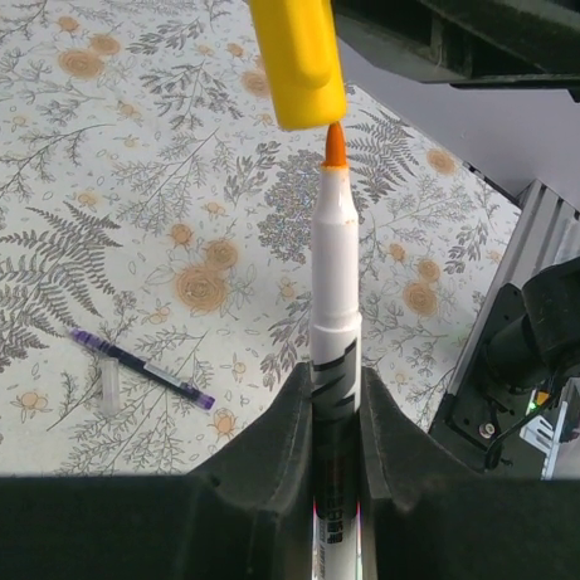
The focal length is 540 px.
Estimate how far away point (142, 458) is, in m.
0.38
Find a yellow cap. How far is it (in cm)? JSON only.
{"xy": [313, 100], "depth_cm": 7.6}
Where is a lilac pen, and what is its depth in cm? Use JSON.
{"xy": [144, 368], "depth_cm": 40.2}
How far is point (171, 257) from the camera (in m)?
0.46
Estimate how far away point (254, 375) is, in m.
0.44
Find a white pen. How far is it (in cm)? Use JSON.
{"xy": [336, 296], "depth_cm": 9.6}
